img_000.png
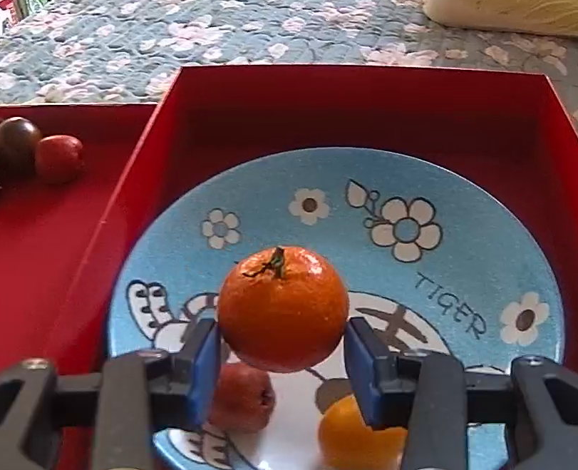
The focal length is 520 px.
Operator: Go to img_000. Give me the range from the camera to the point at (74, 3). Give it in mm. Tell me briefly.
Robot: The point at (74, 3) is at a depth of 566 mm.
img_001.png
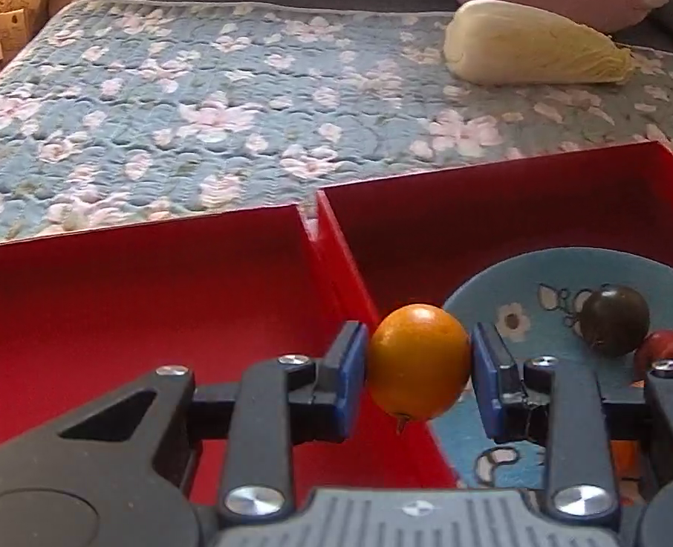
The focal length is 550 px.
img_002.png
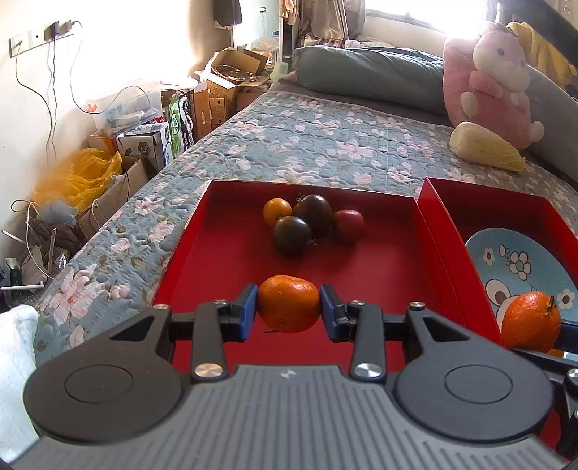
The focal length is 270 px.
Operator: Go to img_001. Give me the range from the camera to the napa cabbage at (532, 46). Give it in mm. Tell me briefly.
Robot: The napa cabbage at (532, 46) sits 460 mm from the camera.
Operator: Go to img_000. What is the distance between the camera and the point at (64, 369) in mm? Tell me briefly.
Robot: The point at (64, 369) is at a depth of 184 mm.
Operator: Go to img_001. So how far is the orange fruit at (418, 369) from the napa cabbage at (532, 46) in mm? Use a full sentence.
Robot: The distance from the orange fruit at (418, 369) to the napa cabbage at (532, 46) is 432 mm.
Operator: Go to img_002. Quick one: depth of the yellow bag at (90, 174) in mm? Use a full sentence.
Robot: The z-distance from the camera to the yellow bag at (90, 174) is 835 mm.
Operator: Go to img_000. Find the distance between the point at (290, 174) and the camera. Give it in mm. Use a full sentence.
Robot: The point at (290, 174) appears at a camera distance of 292 mm.
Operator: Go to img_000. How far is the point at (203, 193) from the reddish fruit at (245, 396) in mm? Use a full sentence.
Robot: Going straight from the point at (203, 193) to the reddish fruit at (245, 396) covers 119 mm.
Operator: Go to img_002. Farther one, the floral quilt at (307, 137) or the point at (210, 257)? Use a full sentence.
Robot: Between the floral quilt at (307, 137) and the point at (210, 257), the more distant from the lens is the floral quilt at (307, 137).
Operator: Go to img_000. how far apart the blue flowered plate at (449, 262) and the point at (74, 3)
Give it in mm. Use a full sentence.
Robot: The distance separating the blue flowered plate at (449, 262) and the point at (74, 3) is roughly 544 mm.
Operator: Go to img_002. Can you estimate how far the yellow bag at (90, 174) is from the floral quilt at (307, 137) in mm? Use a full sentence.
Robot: distance from the floral quilt at (307, 137) to the yellow bag at (90, 174) is roughly 897 mm
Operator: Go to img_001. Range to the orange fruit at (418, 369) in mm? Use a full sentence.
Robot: The distance between the lens and the orange fruit at (418, 369) is 132 mm.
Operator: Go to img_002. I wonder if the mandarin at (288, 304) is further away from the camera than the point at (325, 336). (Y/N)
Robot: N.
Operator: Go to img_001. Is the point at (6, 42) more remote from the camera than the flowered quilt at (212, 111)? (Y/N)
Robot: Y.
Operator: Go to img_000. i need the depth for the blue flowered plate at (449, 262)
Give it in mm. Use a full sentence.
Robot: The distance between the lens and the blue flowered plate at (449, 262) is 264 mm.
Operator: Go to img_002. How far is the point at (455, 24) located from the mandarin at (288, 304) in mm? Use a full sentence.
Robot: The mandarin at (288, 304) lies at a distance from the point at (455, 24) of about 2600 mm.
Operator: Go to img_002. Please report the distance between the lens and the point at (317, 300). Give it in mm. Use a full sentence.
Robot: The range from the camera to the point at (317, 300) is 133 mm.
